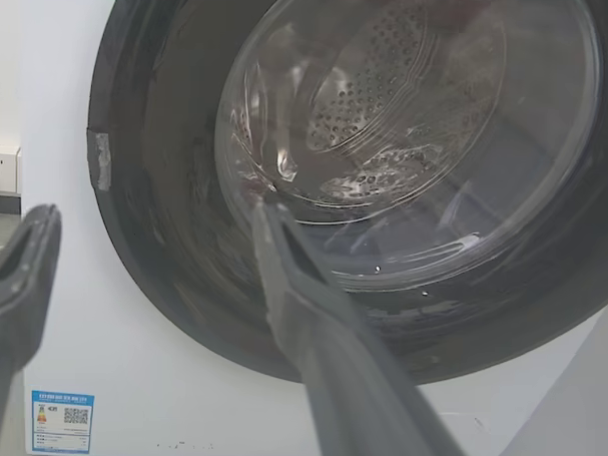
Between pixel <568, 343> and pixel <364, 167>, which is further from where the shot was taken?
pixel <568, 343>
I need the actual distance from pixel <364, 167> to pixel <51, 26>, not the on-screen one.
about 31.3cm
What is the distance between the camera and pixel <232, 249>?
about 43.4cm
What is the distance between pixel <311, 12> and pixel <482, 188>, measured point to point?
about 24.1cm
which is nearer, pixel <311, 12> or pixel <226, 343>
pixel <311, 12>
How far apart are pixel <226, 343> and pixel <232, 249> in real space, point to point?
about 9.4cm
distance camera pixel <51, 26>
about 30.5cm
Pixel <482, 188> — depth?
about 51.4cm
